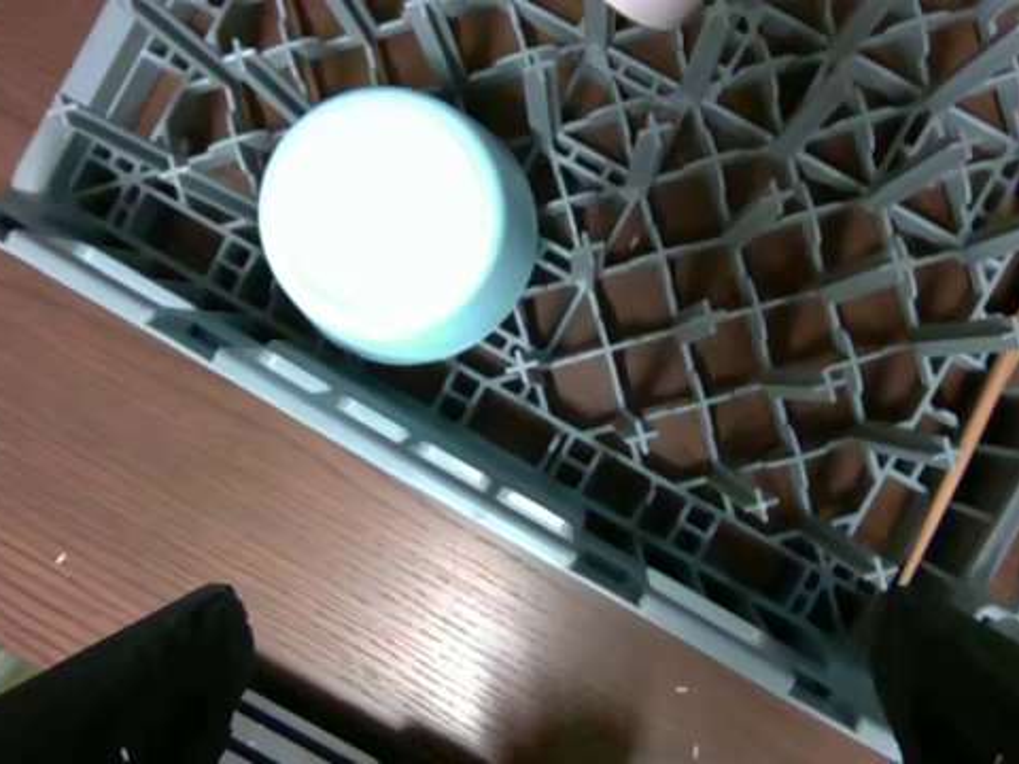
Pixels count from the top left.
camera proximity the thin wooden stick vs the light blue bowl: the light blue bowl
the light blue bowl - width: 11.2 cm
